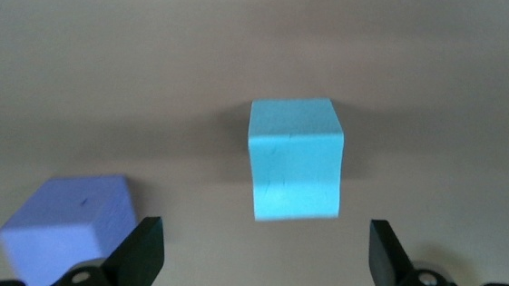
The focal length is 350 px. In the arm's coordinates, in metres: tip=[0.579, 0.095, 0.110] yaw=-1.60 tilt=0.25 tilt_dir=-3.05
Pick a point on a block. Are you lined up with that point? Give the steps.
Block: pixel (295, 134)
Spot straight below the gripper: (271, 161)
Offset right in the image ≈ 0.016 m
Offset up in the image ≈ 0.016 m
Image right, in the arm's axes = (cos(yaw), sin(yaw)) = (cos(-1.60), sin(-1.60)) = (-0.029, -1.000)
Image up, in the arm's axes = (-sin(yaw), cos(yaw)) = (1.000, -0.029)
Move = offset right × image right + offset up × image up = 0.016 × (-0.029, -1.000) + 0.016 × (1.000, -0.029) = (0.016, -0.016) m
New position = tip + move = (0.579, 0.095) + (0.016, -0.016) = (0.595, 0.079) m
Distance to move = √(0.016² + (-0.016)²) = 0.023 m
Lined up (within 0.02 m)? 0.023 ≥ 0.02, so no
